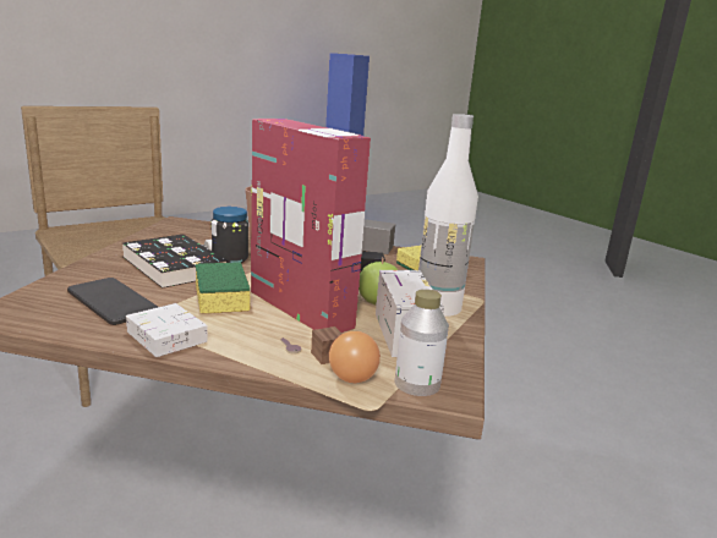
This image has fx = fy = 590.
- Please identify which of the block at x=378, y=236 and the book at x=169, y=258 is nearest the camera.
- The book.
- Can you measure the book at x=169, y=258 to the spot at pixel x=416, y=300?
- 0.501 m.
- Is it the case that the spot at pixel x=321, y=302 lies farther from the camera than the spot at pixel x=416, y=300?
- Yep.
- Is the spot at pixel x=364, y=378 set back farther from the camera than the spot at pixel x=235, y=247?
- Nope.
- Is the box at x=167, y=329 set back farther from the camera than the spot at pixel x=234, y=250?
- Nope.
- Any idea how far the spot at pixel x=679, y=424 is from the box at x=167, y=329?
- 1.824 m.
